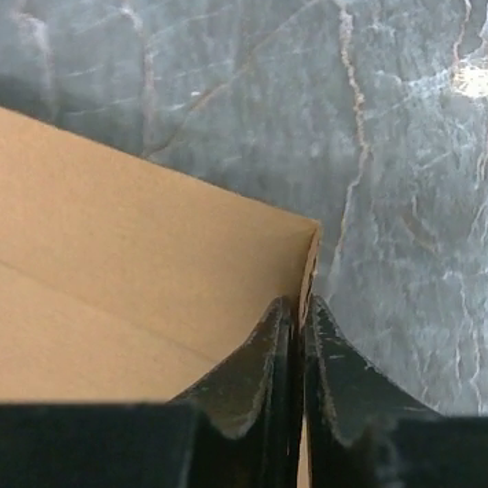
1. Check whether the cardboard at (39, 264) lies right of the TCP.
no
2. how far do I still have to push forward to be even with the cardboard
3.4cm
